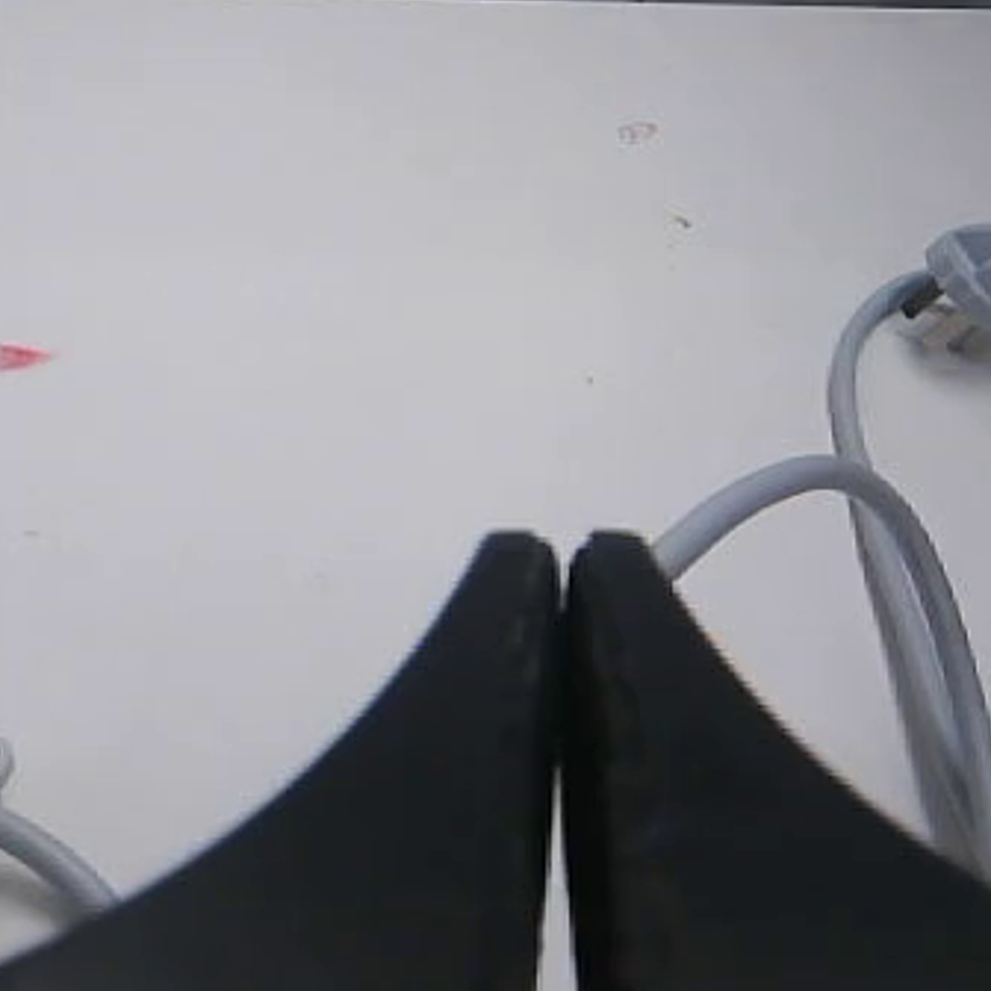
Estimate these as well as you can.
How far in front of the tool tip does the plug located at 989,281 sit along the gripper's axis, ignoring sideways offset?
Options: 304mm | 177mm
304mm
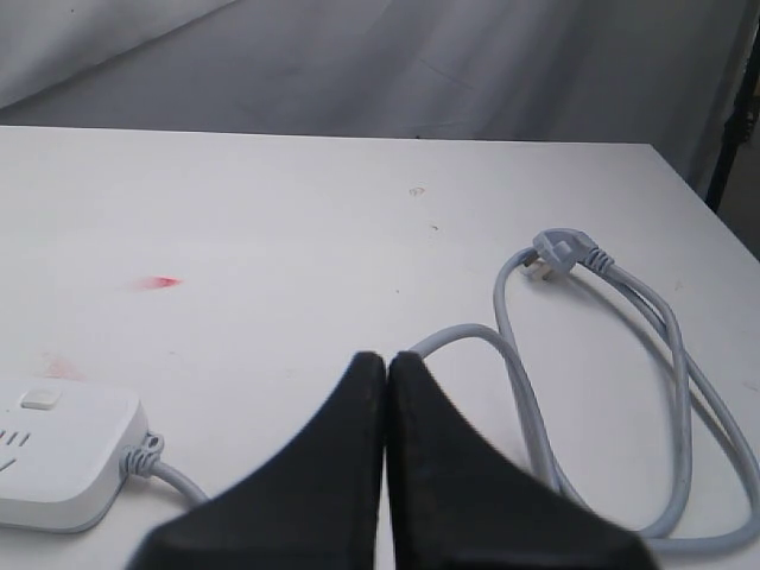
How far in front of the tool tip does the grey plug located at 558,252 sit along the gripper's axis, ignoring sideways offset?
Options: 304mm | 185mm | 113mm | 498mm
304mm
